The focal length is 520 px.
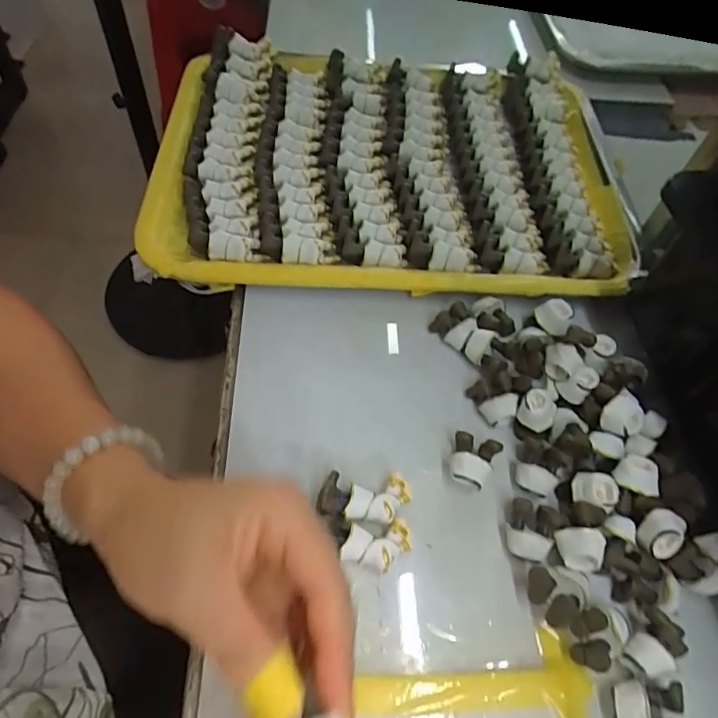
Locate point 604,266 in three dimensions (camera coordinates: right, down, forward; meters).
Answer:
(0.165, -0.062, 0.345)

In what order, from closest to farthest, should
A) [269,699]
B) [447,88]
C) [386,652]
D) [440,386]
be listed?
[269,699] < [386,652] < [440,386] < [447,88]

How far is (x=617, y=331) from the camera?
347 millimetres

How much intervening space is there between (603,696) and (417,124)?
1.310 ft

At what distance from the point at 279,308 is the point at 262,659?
0.214 m

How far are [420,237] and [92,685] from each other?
1.030 feet

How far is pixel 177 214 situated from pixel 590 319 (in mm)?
297

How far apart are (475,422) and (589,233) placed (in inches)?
6.60

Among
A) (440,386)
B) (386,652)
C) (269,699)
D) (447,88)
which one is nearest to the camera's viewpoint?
(269,699)

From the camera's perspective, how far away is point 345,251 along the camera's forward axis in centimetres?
34.3

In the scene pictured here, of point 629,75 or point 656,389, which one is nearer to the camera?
point 656,389

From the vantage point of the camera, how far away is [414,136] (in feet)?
1.335

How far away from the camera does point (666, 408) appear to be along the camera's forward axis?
288mm

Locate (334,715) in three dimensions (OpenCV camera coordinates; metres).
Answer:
(-0.008, 0.113, 0.163)

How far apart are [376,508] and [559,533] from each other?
9.0 centimetres

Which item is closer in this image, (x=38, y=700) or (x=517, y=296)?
(x=38, y=700)

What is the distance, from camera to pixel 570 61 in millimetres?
478

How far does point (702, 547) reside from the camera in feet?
0.839

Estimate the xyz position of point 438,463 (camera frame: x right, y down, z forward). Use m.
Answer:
(0.045, 0.059, 0.292)

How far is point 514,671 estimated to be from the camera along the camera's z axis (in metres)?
0.235

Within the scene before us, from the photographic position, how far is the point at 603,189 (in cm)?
39.5

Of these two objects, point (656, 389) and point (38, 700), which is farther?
point (656, 389)

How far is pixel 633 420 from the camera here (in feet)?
0.908
